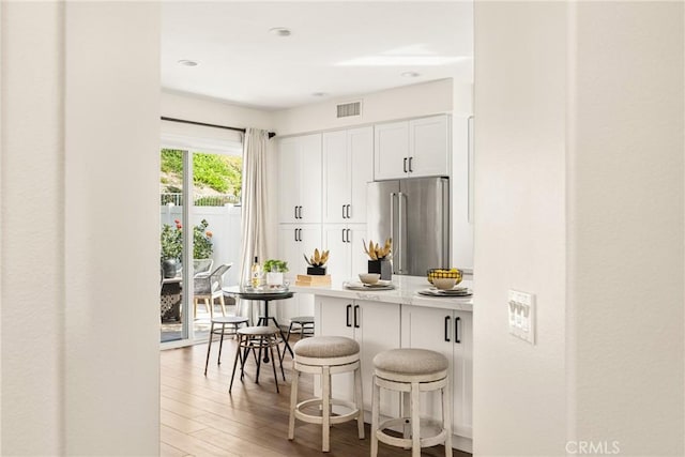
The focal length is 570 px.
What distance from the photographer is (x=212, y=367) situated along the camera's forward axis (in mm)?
5312

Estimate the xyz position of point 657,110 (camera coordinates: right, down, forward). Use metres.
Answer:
(0.67, -0.25, 1.21)

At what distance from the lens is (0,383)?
1.16 meters

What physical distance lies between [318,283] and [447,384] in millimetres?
1291

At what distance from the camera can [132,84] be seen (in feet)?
4.39

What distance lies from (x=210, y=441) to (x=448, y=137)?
362cm

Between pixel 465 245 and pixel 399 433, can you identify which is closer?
pixel 399 433

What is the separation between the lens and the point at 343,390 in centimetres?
376

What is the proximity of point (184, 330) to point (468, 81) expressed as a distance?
4.04 metres

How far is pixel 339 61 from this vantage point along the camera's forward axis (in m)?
5.02

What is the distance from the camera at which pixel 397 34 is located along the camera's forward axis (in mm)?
4320

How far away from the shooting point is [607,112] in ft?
3.92

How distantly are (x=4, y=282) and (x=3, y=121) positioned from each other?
32 centimetres

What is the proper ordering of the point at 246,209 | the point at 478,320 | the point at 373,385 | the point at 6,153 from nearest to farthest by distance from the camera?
1. the point at 6,153
2. the point at 478,320
3. the point at 373,385
4. the point at 246,209

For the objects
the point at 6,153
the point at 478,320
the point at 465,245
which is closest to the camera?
the point at 6,153

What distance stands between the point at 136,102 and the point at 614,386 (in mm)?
1244

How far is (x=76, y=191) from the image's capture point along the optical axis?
1229 millimetres

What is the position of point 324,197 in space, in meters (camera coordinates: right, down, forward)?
(-0.21, -0.37, 6.73)

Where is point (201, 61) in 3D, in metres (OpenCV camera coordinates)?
(-1.24, -1.47, 5.00)

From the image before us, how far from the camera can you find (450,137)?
18.5ft

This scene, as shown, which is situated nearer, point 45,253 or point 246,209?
point 45,253

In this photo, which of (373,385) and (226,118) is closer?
(373,385)

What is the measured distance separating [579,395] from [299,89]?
208 inches
